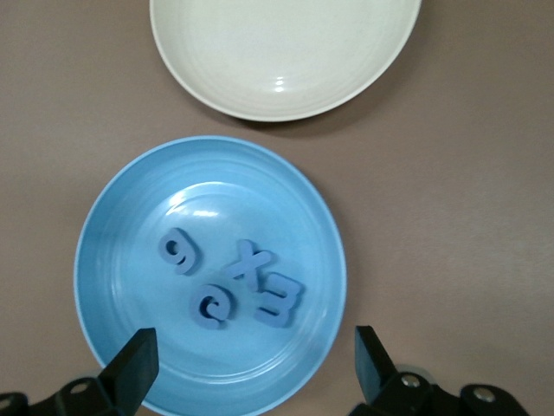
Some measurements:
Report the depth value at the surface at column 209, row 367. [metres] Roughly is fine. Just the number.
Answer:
0.24
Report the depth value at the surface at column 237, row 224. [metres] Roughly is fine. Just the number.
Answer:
0.25
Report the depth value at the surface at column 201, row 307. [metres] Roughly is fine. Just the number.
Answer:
0.25
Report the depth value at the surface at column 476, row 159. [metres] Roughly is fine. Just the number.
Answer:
0.23
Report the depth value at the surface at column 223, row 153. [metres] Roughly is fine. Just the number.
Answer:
0.25
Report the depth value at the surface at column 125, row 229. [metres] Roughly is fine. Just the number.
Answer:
0.26
